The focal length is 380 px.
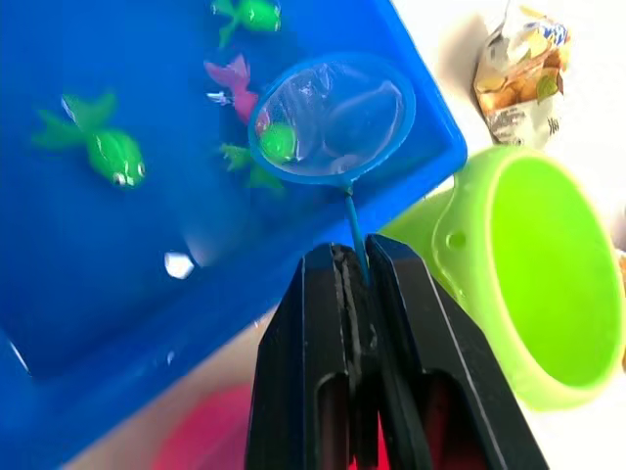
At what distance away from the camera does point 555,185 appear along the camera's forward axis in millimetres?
180

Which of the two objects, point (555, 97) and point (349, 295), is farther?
point (555, 97)

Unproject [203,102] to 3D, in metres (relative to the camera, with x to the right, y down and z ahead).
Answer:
(-0.052, -0.061, 0.180)

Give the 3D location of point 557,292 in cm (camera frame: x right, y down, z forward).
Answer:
(12.9, 3.2, 20.1)

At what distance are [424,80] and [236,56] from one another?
0.094 metres

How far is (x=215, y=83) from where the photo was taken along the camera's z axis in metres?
0.184

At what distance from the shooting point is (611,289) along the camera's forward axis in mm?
187

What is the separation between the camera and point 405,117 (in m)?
0.153

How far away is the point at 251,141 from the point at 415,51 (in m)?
0.088

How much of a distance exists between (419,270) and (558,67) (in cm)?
31.9

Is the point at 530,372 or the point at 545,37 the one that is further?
the point at 545,37

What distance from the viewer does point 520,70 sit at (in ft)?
0.987

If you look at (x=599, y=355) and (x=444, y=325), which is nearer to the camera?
(x=444, y=325)

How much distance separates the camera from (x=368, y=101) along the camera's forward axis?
163 millimetres

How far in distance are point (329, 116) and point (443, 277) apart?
8.4 cm

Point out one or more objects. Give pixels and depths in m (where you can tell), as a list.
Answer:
- green fish (277, 143): 0.167 m
- net (333, 120)

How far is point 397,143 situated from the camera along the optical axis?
0.152m

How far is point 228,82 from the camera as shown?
7.37 inches
